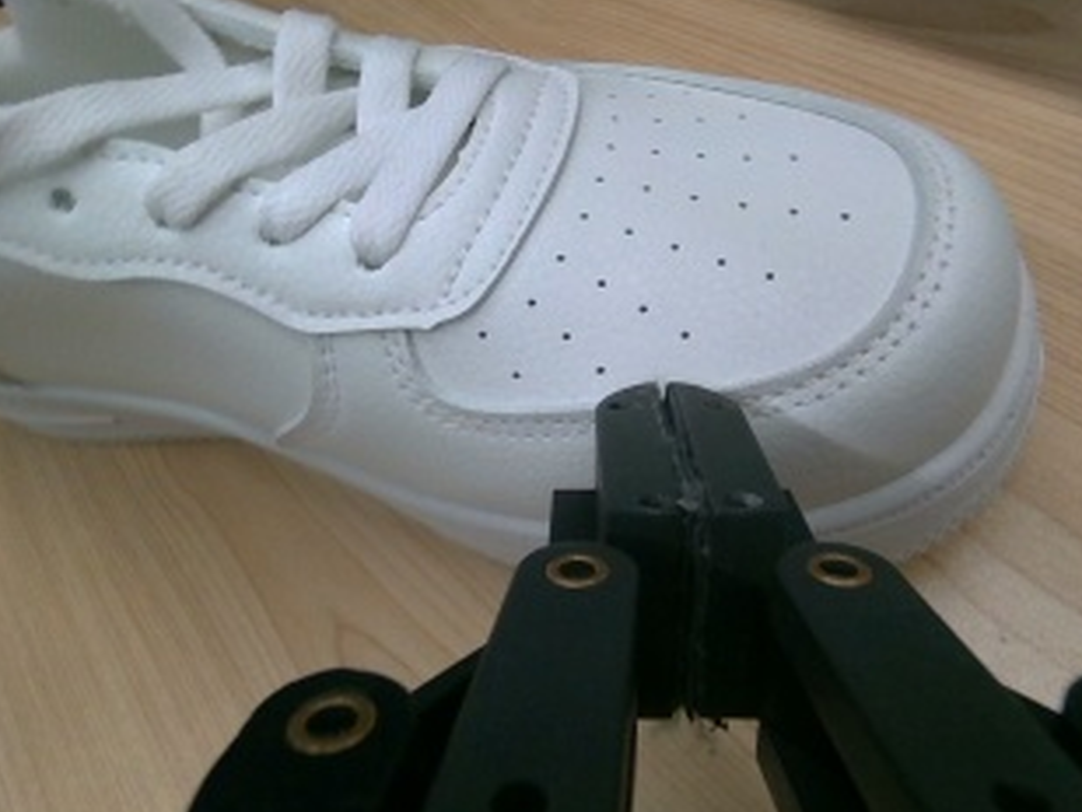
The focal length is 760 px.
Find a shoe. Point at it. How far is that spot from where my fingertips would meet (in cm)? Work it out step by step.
Where the fingertips would meet: pixel (660, 453), depth ≈ 11.2 cm
Shoe: pixel (295, 236), depth ≈ 12.6 cm
Ahead = object depth - fingertip depth = 12.6 - 11.2 = 1.4 cm
Right of the fingertips ≈ -6.0 cm
Down from the fingertips ≈ -3.5 cm
Straight-line distance = √(ahead² + right² + down²) = √(1.4² + (-6.0)² + (-3.5)²) = 7.1 cm
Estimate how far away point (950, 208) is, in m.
0.114
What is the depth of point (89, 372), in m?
0.161
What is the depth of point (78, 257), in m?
0.133
